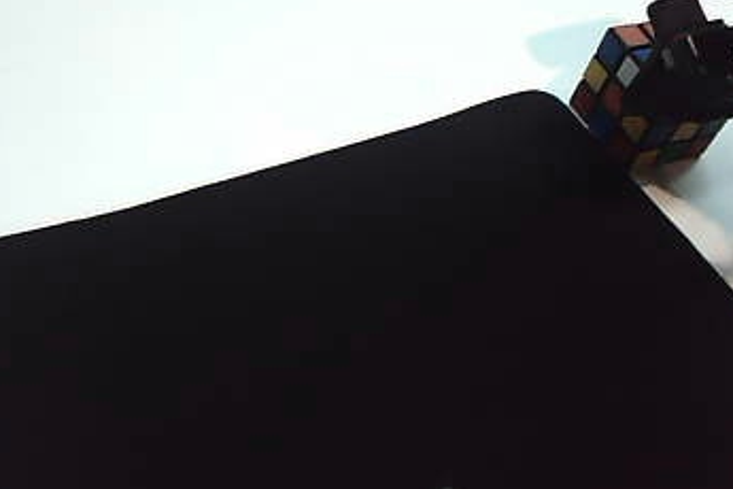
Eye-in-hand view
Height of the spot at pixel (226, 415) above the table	0 mm
